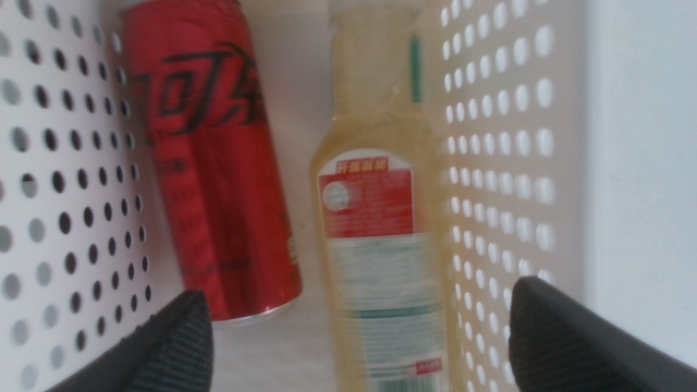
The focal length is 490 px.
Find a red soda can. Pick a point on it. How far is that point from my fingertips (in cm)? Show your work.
Where the fingertips would meet: at (365, 325), depth: about 11.9 cm
Red soda can: at (207, 163), depth: about 21.6 cm
Forward = object depth - fingertip depth = 21.6 - 11.9 = 9.7 cm
Right of the fingertips: about -6.6 cm
Down from the fingertips: about -4.6 cm
Straight-line distance = sqrt(forward^2 + right^2 + down^2) = sqrt(9.7^2 + (-6.6)^2 + (-4.6)^2) = 12.6 cm
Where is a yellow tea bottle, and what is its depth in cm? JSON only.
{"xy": [380, 218], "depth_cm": 20.3}
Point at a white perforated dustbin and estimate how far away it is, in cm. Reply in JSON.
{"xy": [501, 152], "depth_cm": 19.9}
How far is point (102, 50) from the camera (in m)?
0.226
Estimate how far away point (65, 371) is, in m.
0.178
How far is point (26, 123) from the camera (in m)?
0.172
